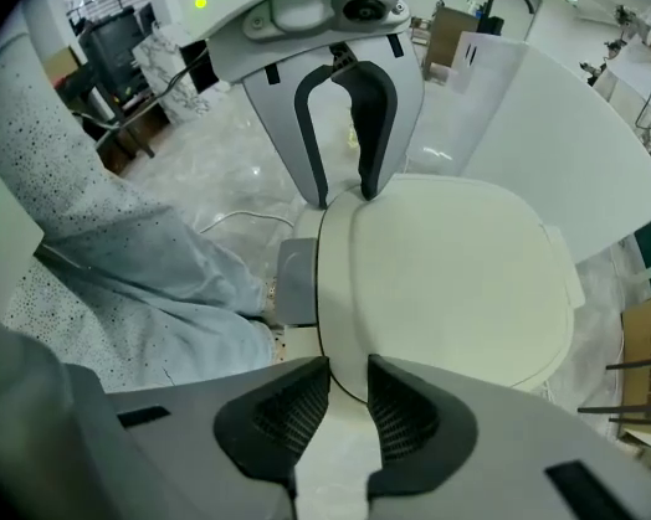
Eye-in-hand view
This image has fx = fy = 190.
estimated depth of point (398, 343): 0.12m.
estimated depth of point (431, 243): 0.14m.
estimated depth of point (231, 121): 1.06m.
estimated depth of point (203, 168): 0.87m.
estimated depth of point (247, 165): 0.82m.
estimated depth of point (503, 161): 0.32m.
